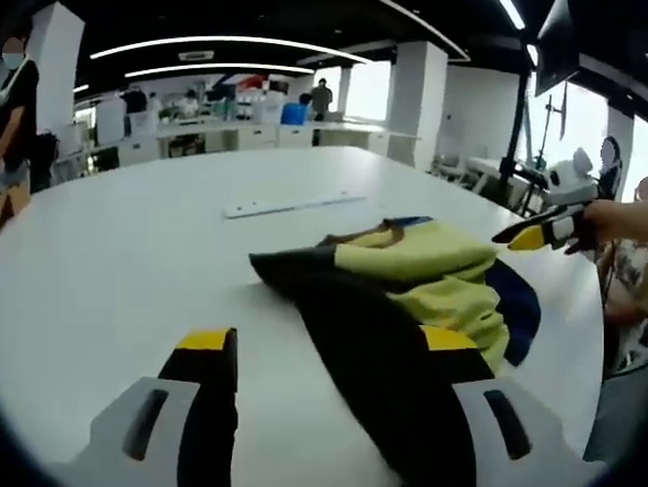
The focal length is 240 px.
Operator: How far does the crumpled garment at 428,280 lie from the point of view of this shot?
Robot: 8.6 inches
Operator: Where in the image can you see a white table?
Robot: 122,257
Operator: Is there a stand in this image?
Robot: yes
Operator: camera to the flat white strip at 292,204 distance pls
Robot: 17.2 inches
